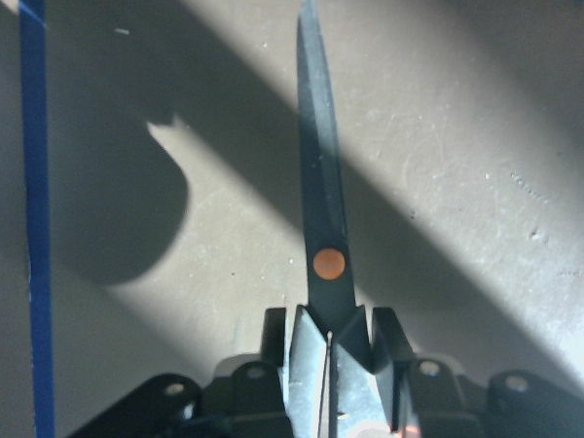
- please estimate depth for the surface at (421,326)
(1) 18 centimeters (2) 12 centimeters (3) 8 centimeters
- (1) 18 centimeters
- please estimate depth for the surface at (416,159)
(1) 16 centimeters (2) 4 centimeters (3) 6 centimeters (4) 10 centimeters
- (1) 16 centimeters
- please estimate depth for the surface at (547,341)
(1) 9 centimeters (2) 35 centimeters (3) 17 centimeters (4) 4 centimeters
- (3) 17 centimeters
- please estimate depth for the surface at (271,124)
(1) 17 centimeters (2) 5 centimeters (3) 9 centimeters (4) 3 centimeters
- (1) 17 centimeters
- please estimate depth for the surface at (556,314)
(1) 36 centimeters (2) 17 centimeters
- (2) 17 centimeters
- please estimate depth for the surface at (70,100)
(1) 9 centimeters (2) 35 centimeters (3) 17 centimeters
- (3) 17 centimeters
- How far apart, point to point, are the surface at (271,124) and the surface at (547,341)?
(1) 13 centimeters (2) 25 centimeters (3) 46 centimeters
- (1) 13 centimeters
